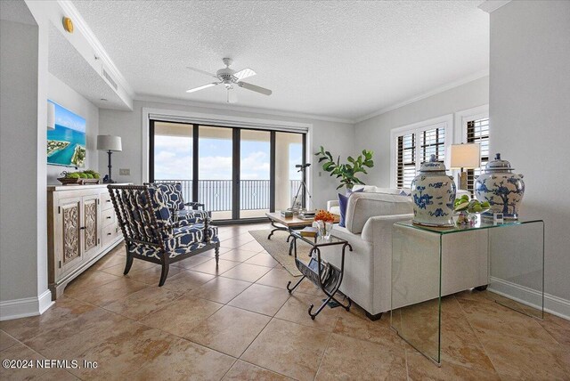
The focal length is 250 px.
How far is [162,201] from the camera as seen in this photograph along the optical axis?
94.7 inches

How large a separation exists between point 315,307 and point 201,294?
101 centimetres

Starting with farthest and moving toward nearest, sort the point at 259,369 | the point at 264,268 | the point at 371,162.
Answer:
the point at 371,162 → the point at 264,268 → the point at 259,369

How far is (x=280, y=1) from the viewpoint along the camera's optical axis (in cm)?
226

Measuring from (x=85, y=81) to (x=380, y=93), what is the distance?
180 inches

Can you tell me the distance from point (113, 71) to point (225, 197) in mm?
3178

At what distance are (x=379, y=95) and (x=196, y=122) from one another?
369cm

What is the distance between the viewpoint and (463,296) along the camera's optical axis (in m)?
2.20

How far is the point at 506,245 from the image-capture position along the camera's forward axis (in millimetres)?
2184

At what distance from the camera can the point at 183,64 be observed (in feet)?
11.4

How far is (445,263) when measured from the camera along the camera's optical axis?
2053 mm

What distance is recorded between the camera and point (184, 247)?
2.62 m

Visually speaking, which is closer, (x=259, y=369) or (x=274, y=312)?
(x=259, y=369)

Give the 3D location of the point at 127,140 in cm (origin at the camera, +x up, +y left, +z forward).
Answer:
(94, 293, 470)

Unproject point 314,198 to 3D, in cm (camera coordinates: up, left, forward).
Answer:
(-19, -74, 627)

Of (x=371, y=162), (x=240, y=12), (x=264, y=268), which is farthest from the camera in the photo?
(x=371, y=162)

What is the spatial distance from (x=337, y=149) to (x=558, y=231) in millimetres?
4811

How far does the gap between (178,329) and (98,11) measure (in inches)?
114

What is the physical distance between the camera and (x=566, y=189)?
1.87 meters

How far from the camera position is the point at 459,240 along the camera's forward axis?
2102 millimetres

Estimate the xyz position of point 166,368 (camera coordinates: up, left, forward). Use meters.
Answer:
(-0.95, 0.63, 1.35)

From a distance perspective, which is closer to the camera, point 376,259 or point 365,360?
point 365,360
